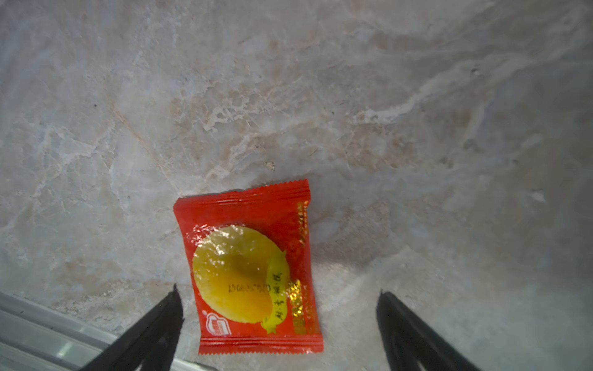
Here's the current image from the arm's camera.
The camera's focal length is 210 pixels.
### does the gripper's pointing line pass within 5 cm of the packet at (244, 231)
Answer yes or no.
yes

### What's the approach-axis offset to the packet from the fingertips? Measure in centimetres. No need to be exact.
4 cm

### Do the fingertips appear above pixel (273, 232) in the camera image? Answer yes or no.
no

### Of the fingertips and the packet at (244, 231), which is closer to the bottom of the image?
the fingertips

